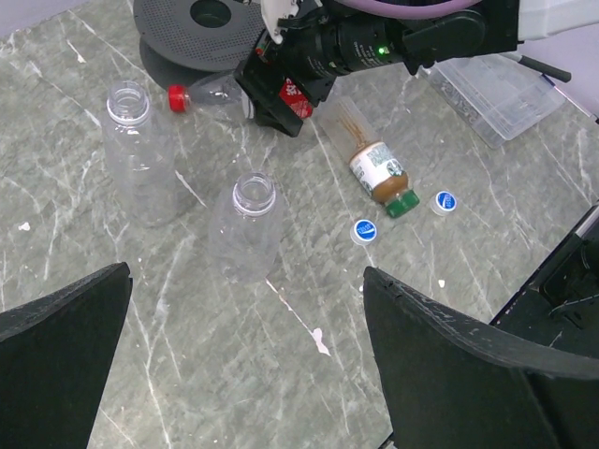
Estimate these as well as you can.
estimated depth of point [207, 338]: 433 millimetres
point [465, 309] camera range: 518 millimetres
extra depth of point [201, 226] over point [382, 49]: 132 millimetres
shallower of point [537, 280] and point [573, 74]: Point [537, 280]
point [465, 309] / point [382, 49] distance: 333 millimetres
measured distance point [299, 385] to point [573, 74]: 708 millimetres
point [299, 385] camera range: 437 millimetres
